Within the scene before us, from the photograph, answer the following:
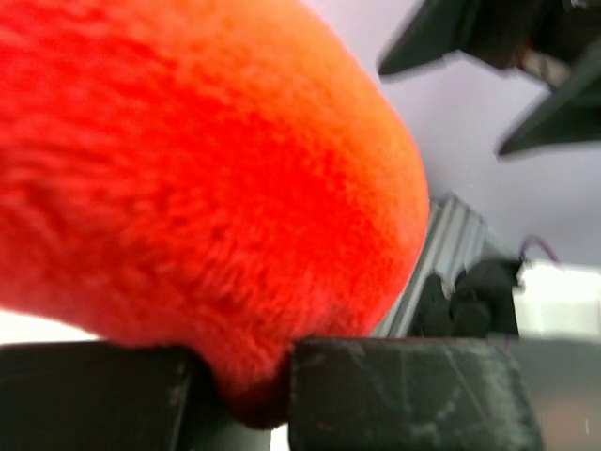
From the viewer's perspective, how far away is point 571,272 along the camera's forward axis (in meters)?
0.356

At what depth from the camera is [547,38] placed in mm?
221

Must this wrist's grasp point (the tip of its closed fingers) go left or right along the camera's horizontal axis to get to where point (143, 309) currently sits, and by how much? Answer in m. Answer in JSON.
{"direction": "left", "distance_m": 0.017}

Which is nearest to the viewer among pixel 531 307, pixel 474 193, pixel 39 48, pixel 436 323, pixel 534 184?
pixel 39 48

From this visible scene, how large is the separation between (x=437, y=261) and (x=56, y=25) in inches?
23.06

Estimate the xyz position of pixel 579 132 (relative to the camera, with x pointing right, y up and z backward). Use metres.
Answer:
(0.138, 0.049, -0.181)

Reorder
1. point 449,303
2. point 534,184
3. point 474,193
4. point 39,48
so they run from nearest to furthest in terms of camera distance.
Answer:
point 39,48 < point 449,303 < point 534,184 < point 474,193

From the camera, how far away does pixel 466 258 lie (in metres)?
0.612

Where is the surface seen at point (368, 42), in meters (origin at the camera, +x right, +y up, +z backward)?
(0.106, 0.304, -0.592)

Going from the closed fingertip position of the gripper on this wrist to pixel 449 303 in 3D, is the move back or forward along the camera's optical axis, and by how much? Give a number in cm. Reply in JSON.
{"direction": "forward", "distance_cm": 25.8}

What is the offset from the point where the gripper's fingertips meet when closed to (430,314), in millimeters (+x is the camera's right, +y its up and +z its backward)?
(169, -91, -320)

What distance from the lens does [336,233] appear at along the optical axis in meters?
0.068

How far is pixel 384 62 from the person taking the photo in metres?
0.220

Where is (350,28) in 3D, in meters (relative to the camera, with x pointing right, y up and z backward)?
(0.077, 0.327, -0.591)

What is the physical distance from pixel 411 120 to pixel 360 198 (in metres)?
0.616

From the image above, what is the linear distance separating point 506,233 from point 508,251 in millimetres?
36

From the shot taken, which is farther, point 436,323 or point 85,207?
point 436,323

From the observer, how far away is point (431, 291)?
1.714 feet

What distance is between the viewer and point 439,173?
0.666 m

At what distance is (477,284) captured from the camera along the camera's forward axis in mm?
386

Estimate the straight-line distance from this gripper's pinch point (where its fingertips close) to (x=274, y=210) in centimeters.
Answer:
9.0

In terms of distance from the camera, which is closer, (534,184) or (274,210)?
(274,210)

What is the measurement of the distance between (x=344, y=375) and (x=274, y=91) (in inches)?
1.77

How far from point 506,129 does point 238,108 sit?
62.3 cm

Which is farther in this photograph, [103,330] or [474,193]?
[474,193]

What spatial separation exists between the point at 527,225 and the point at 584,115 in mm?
543

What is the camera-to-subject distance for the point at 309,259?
0.065 meters
